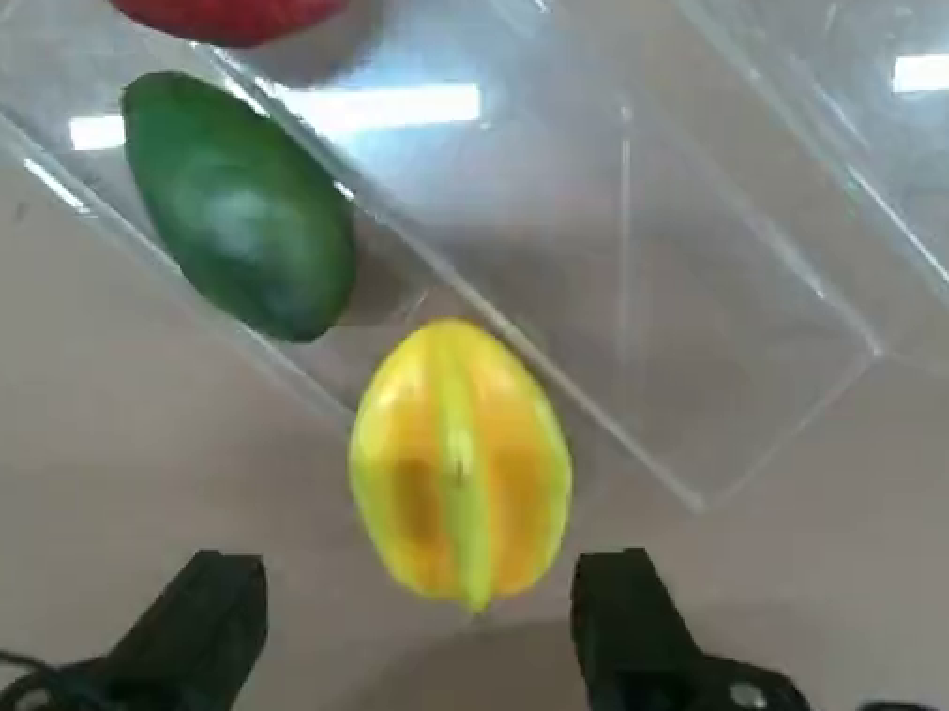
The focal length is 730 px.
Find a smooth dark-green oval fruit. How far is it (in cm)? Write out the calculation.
Pixel: (241, 209)
Endpoints: (122, 91), (342, 312)
Size in pixels = √((342 - 122)² + (312 - 91)²) = 312 px
Actual size ≈ 9.7 cm
Depth = focal length · actual size / size in pixels = 730 · 9.7 / 312 = 22.7 cm
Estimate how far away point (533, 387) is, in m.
0.244
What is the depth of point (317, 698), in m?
0.348
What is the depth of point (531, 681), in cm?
35.2
